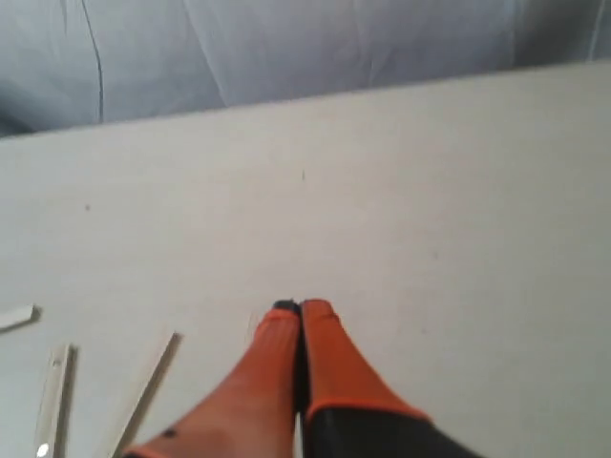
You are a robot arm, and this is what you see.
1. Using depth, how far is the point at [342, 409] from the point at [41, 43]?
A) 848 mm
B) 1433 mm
A)
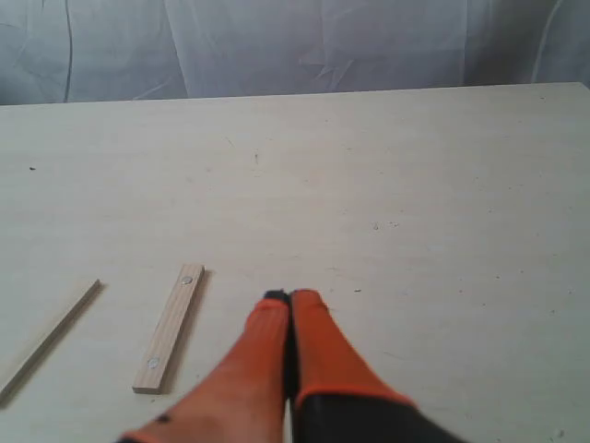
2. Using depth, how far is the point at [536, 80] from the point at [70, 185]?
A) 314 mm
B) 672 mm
B)
